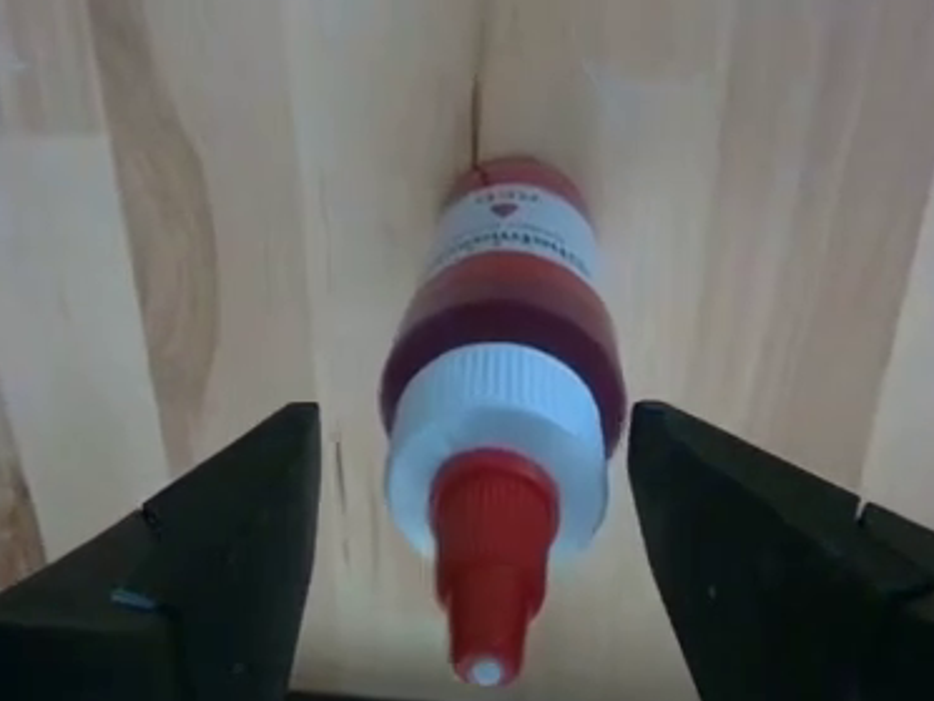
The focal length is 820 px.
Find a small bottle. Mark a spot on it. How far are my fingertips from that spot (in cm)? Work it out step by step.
Where the fingertips would meet: at (496, 452), depth ≈ 10.9 cm
Small bottle: at (500, 378), depth ≈ 9.7 cm
Forward = object depth - fingertip depth = 9.7 - 10.9 = -1.2 cm
Right of the fingertips ≈ -0.1 cm
Down from the fingertips ≈ -1.1 cm
Distance = sqrt(forward^2 + right^2 + down^2) = sqrt((-1.2)^2 + (-0.1)^2 + (-1.1)^2) = 1.6 cm
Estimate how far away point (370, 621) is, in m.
0.239
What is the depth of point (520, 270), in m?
0.120
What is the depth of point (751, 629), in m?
0.081
